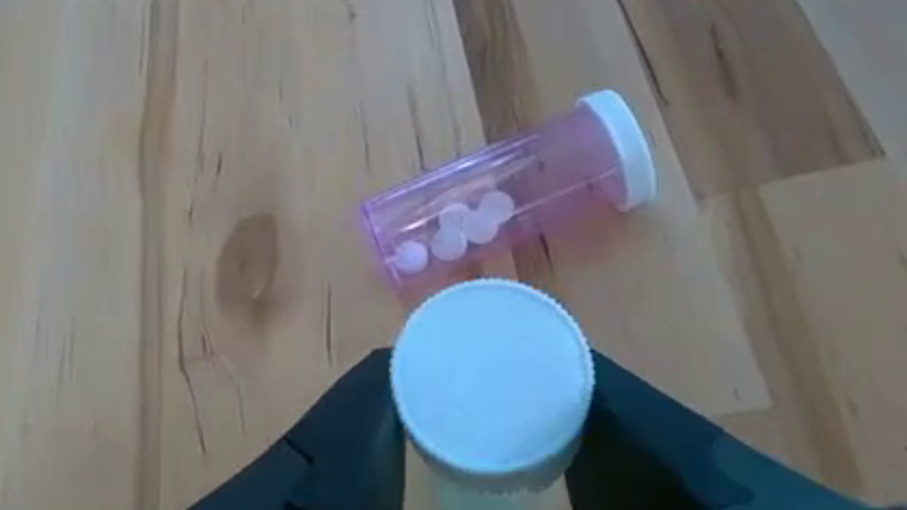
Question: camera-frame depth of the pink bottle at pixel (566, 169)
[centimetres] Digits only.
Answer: 16.0

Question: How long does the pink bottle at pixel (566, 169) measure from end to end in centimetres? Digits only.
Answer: 6.5

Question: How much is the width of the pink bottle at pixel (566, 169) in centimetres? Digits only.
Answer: 2.4

